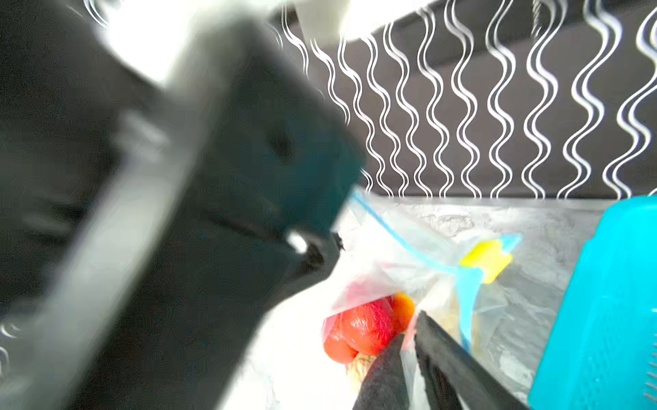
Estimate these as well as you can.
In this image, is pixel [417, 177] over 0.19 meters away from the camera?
yes

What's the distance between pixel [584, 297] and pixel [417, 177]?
about 0.314 meters

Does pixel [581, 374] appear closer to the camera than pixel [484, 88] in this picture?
yes

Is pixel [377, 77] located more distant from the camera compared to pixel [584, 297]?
yes

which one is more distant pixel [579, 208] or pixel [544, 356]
pixel [579, 208]

